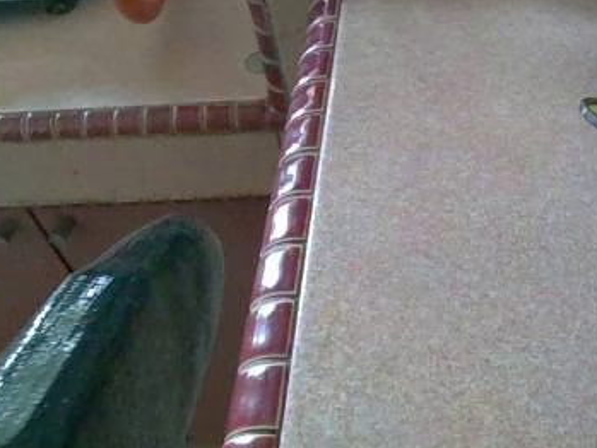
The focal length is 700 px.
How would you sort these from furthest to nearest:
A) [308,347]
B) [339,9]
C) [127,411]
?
[339,9], [308,347], [127,411]

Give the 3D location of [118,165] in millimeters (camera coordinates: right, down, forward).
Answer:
(-118, -40, 477)

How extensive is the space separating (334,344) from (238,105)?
0.897 ft

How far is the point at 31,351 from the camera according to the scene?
0.223 ft

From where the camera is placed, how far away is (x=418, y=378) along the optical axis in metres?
0.173

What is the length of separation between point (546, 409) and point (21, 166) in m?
0.424

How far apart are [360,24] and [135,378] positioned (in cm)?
23.5

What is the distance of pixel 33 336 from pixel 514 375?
0.129m

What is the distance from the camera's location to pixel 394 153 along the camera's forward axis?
0.228 m

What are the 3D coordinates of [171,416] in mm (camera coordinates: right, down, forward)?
(-14, 22, 82)

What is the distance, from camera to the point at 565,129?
220 millimetres

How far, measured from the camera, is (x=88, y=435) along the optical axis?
6.3 centimetres

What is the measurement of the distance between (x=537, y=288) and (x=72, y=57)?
41.8 centimetres

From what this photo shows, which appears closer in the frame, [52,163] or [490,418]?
[490,418]

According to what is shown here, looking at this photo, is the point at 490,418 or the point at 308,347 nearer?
the point at 490,418

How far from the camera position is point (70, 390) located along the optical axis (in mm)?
63

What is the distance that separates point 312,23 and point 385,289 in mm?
147

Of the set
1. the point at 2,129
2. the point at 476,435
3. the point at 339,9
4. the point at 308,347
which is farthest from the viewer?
the point at 2,129

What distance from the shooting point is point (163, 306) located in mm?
81

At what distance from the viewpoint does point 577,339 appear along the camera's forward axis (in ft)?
0.559

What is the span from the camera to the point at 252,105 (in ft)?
1.410

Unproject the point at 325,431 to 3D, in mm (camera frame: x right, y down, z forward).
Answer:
(7, 51, 170)

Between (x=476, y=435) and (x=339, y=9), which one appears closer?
(x=476, y=435)
